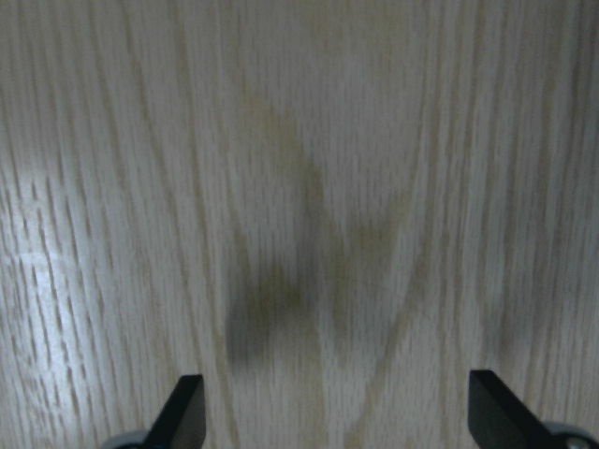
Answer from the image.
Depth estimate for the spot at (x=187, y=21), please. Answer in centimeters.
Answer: 15.8 cm.
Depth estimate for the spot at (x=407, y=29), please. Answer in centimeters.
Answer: 16.4 cm.
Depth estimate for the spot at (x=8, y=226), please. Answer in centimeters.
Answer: 16.7 cm.
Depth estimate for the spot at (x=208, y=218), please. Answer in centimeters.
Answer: 17.2 cm.
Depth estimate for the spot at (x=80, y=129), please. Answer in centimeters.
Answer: 16.2 cm.
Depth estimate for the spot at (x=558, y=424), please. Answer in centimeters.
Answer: 19.7 cm.
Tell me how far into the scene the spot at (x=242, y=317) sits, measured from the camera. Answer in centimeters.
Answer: 18.1 cm.
